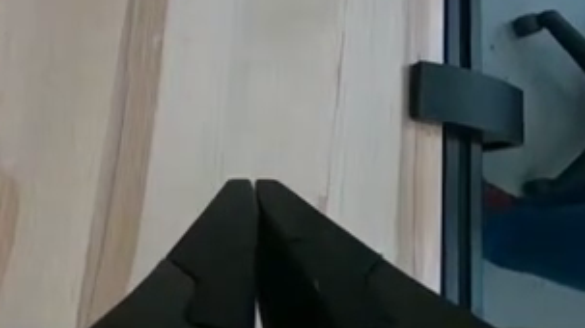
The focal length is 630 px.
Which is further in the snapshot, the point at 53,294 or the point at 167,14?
the point at 167,14

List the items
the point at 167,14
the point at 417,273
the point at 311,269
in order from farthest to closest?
the point at 417,273, the point at 167,14, the point at 311,269

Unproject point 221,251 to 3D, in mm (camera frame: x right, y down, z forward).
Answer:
(-9, 11, 77)

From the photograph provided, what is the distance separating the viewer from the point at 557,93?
151.3cm

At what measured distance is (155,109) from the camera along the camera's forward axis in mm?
215

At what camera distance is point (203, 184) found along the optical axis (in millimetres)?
220

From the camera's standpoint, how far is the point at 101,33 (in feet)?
0.685

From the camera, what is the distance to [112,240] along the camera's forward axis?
0.661 ft

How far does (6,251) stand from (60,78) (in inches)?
2.32

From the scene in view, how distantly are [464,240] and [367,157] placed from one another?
0.183ft

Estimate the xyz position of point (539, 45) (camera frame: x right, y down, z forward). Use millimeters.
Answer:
(558, -277, 1507)

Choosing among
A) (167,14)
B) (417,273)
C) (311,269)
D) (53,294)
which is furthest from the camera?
(417,273)

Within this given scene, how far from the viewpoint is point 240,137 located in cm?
23.0

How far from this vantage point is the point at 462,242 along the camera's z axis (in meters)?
0.274

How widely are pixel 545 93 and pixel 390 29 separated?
4.370ft

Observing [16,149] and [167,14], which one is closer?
[16,149]

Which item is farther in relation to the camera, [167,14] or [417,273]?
[417,273]

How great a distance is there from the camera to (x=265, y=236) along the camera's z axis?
0.283 feet

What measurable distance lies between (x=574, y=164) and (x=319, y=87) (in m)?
1.373

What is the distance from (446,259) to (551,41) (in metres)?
1.403

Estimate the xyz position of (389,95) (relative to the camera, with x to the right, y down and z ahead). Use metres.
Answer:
(0.039, -0.029, 0.267)

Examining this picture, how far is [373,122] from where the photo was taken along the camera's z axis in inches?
10.27

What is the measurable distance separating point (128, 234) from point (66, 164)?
0.031m
